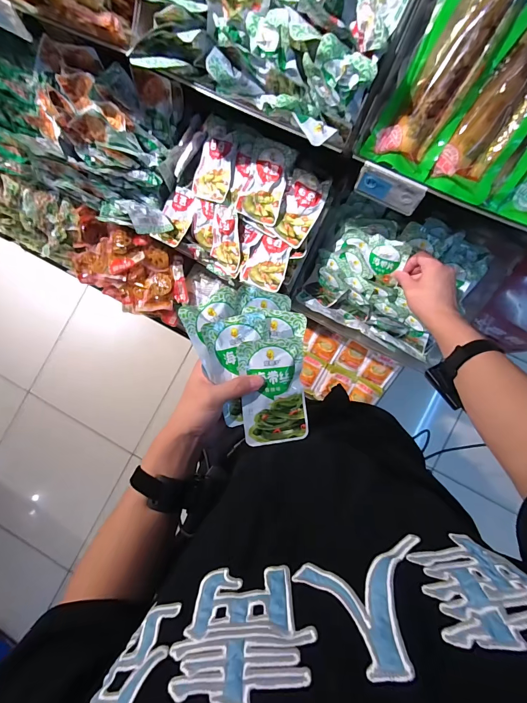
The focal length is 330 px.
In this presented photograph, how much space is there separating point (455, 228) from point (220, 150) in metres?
0.418

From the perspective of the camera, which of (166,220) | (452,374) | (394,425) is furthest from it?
(166,220)

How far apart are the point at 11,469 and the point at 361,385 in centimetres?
179.6

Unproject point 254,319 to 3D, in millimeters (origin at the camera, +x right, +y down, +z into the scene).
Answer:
(-10, -35, 364)

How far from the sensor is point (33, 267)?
1959 mm

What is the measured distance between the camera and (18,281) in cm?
192.9

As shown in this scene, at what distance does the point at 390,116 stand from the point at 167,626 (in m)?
0.533

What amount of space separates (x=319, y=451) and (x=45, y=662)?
0.979 feet

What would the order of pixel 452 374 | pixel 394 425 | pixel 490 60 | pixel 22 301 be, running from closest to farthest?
pixel 490 60, pixel 452 374, pixel 394 425, pixel 22 301

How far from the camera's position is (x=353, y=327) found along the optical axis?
65.7cm

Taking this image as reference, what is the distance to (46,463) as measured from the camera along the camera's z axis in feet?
5.688

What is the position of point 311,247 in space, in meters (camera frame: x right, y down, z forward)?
(0.087, -0.187, 0.593)

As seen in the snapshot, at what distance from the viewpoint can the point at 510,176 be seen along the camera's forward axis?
383mm

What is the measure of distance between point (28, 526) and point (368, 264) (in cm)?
205.4

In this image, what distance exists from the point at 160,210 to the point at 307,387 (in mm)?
542

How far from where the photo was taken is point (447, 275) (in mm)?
500

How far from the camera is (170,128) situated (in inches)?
23.00

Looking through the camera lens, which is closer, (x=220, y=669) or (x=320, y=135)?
(x=220, y=669)

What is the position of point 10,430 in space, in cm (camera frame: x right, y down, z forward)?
(-125.1, 39.0, 162.6)

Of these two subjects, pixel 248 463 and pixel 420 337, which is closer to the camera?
pixel 248 463

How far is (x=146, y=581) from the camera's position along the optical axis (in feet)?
1.088

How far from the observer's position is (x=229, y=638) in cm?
19.2

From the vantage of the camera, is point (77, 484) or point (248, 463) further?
point (77, 484)
